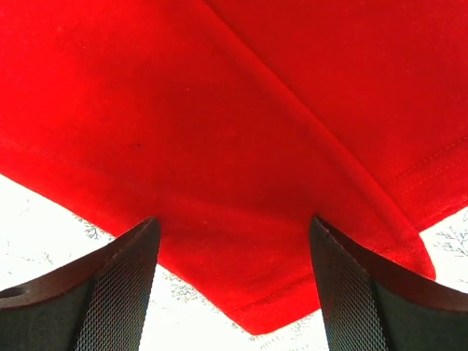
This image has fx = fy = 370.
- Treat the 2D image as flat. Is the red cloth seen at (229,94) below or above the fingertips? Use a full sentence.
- The red cloth seen at (229,94) appears above the fingertips in the 2D image.
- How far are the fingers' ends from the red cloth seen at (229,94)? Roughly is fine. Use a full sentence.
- Measured from the fingertips, the red cloth is 6 centimetres away.
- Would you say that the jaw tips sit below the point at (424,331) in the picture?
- No.
